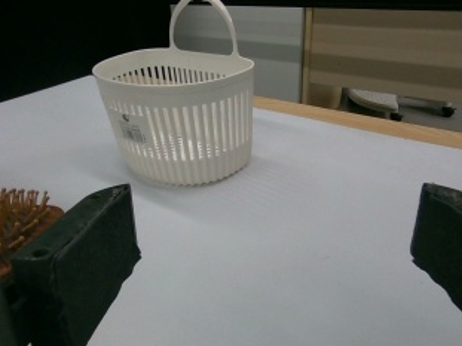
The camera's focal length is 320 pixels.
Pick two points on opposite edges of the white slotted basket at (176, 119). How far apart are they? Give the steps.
True size ~ 14.2 cm
Edges: (114, 132), (253, 65)
Apparent size = sqrt((253 - 114)**2 + (132 - 65)**2) = 154 px
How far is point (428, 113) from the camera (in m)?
1.871
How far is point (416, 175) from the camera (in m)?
0.308
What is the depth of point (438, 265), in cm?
8.7
